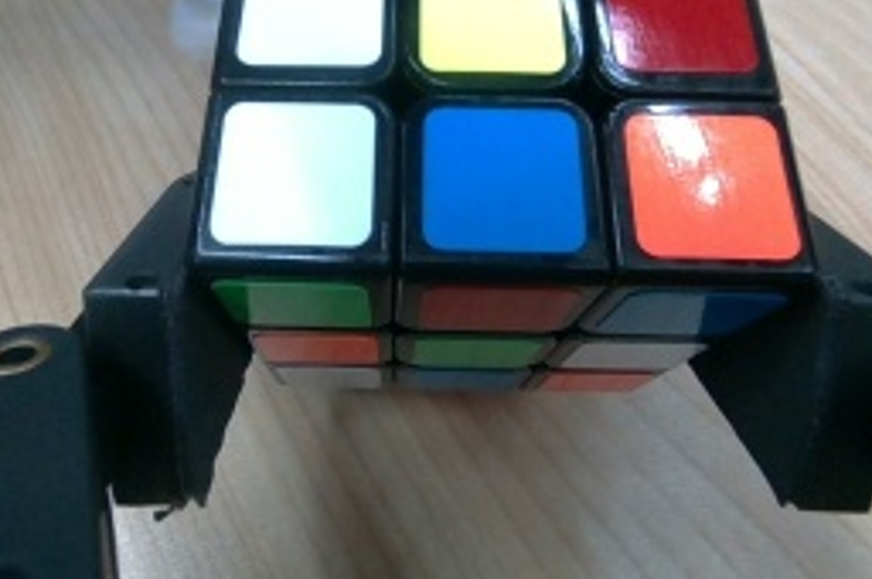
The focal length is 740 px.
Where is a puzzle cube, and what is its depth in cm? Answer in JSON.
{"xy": [502, 45], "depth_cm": 6.5}
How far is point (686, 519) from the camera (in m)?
0.121
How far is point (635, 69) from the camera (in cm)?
6.4
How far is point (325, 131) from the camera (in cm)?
6.1
